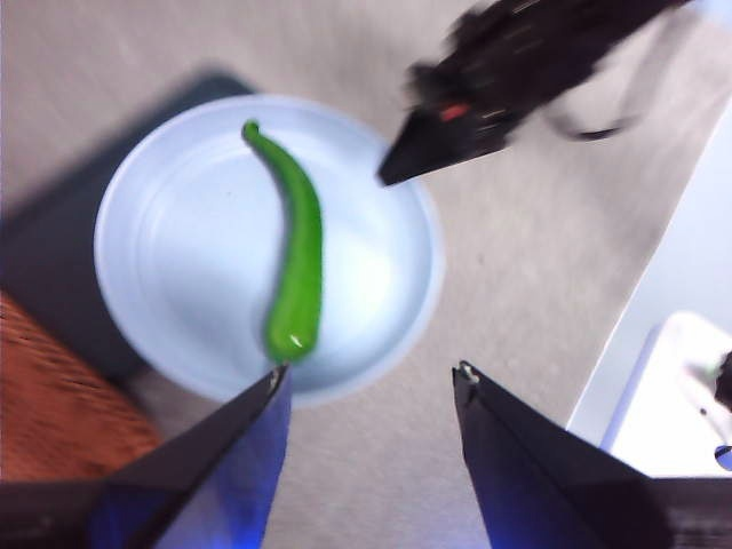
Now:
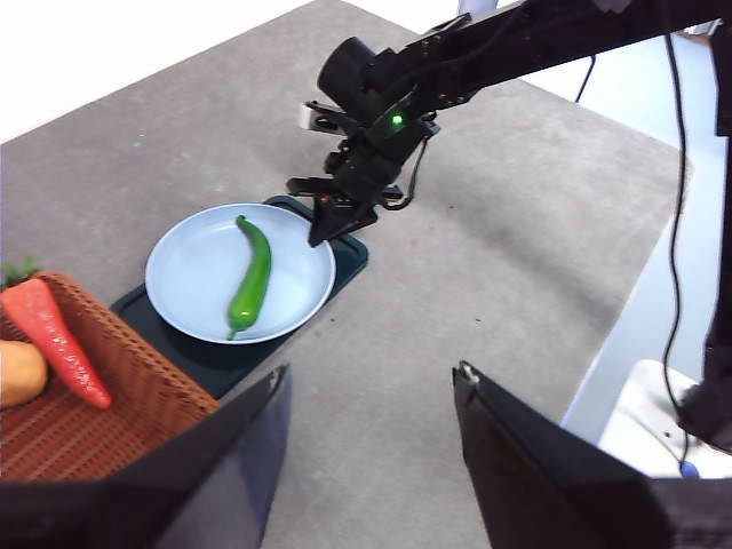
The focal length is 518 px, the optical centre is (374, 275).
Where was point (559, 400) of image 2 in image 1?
[580, 367]
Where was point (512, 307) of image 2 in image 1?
[525, 239]
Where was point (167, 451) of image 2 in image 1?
on the gripper
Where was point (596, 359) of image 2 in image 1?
[625, 311]
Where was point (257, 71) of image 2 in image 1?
out of view
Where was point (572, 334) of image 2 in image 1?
[597, 277]
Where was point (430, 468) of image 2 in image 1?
[418, 462]
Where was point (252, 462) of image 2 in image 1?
on the gripper
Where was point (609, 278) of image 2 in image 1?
[644, 201]
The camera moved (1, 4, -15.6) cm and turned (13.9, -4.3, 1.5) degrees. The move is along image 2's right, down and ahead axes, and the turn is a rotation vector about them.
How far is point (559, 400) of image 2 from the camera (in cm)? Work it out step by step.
In image 1: (580, 367)
Lens distortion: small
With the camera's turn undone = (580, 367) rotated by (-13.9, 4.3, -1.5) degrees = (649, 505)
Disparity in y = 505 - 400 = 105 px
Pixels from centre = 505 - 275 = 230 px
Depth = (focal length × move down - pixels from centre × move ahead) / disparity = (518 × 4 - 230 × (-15.6)) / 105 = (2072 - (-3588)) / 105 = 5660 / 105 = 53.9 cm
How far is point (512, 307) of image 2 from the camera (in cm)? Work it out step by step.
In image 1: (525, 239)
Lens distortion: small
With the camera's turn undone = (525, 239) rotated by (-13.9, 4.3, -1.5) degrees = (571, 362)
Disparity in x = 571 - 512 = 59 px
Pixels from centre = 571 - 374 = 197 px
Depth = (focal length × move right - pixels from centre × move ahead) / disparity = (518 × 1 - 197 × (-15.6)) / 59 = (518 - (-3073.2)) / 59 = 3591.2 / 59 = 60.9 cm
